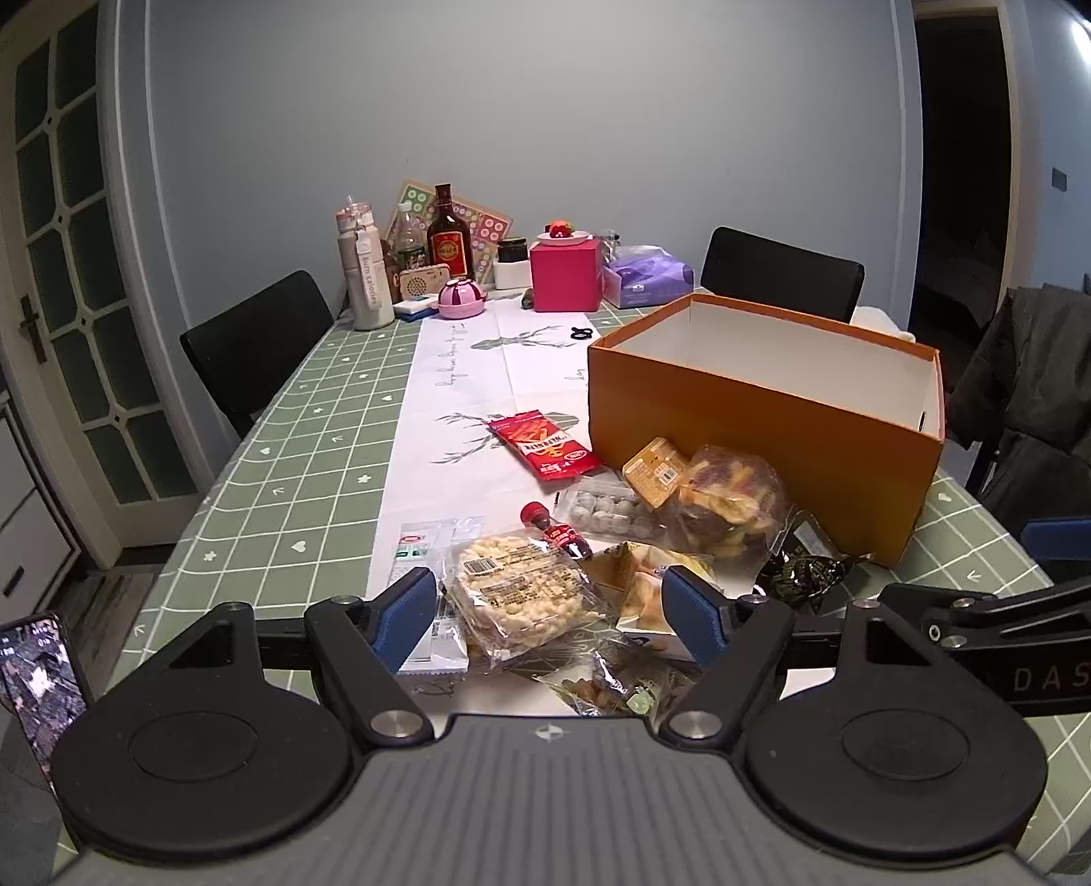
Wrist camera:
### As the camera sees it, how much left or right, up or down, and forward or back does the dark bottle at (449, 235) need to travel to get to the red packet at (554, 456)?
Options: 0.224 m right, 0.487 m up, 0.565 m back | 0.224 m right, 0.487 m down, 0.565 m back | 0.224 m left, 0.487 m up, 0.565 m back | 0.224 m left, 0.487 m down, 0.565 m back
0.224 m right, 0.487 m down, 0.565 m back

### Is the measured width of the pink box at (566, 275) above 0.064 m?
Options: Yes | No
Yes

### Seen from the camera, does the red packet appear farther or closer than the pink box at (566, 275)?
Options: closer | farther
closer

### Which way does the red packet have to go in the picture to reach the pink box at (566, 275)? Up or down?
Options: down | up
up

